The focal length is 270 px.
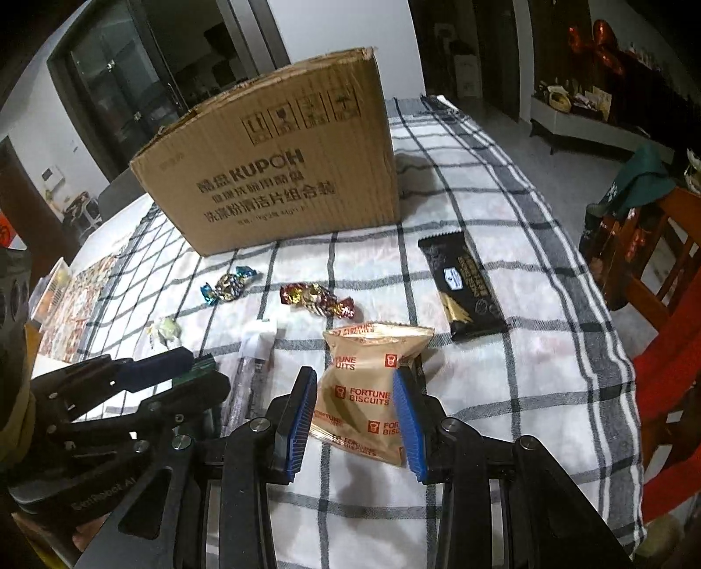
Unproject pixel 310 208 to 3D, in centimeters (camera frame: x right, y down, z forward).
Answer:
(-3.8, -8.1, 22.2)

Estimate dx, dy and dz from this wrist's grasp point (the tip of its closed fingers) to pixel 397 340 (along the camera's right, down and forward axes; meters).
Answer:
(0.020, -0.017, 0.003)

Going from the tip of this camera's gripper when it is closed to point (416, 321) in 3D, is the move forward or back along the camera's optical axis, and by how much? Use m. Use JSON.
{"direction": "forward", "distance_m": 0.051}

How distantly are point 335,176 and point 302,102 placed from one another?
66mm

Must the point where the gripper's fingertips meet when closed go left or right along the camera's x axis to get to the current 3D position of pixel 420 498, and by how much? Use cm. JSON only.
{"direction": "right", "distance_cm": 3.5}

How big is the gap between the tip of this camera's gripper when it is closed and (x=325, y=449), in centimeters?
5.8

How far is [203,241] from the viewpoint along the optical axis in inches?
10.26

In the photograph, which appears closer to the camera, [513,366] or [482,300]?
[513,366]

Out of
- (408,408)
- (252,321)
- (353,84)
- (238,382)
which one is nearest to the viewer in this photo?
(408,408)

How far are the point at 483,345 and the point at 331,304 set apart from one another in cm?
10.8

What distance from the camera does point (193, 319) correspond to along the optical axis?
0.234 meters

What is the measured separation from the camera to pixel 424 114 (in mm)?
396

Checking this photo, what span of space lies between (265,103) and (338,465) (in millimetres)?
234

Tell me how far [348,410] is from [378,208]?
16.4 cm

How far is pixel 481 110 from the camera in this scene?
2.067 meters

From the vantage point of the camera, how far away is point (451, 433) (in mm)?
73

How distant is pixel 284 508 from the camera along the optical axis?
0.127 meters

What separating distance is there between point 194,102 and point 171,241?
368.2 cm

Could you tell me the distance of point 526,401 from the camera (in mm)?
130

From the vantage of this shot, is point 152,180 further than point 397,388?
Yes

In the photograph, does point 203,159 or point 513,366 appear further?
point 203,159

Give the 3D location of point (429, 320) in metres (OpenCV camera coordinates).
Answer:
(0.050, 0.013, 0.178)

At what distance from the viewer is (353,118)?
0.150 metres

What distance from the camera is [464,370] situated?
0.153 m

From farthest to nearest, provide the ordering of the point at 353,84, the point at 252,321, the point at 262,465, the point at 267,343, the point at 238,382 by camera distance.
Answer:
the point at 252,321 → the point at 267,343 → the point at 238,382 → the point at 353,84 → the point at 262,465

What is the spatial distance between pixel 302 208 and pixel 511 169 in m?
0.238

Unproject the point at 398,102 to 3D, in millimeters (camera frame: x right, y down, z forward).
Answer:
(95, -428, 460)
